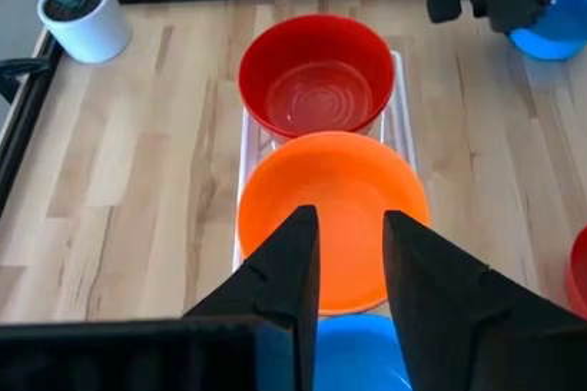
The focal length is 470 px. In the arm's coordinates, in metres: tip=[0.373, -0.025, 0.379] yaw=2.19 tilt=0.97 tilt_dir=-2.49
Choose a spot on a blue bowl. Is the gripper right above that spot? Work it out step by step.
Blue bowl: at (355, 365)
Going straight down, the gripper lands at: (348, 380)
Error right in the image ≈ 0.005 m
Error up in the image ≈ 0.007 m
Image right, in the arm's axes = (cos(yaw), sin(yaw)) = (cos(2.19), sin(2.19)) = (-0.580, 0.814)
Image up, in the arm's axes = (-sin(yaw), cos(yaw)) = (-0.814, -0.580)
Move = error right × image right + error up × image up = 0.005 × (-0.580, 0.814) + 0.007 × (-0.814, -0.580) = (-0.009, 0.000) m
Target = tip + move = (0.373, -0.025) + (-0.009, 0.000) = (0.364, -0.025) m
Length of the move = √((-0.009)² + 0.000²) = 0.009 m
Lined up (within 0.02 m)? 0.009 < 0.02, so yes
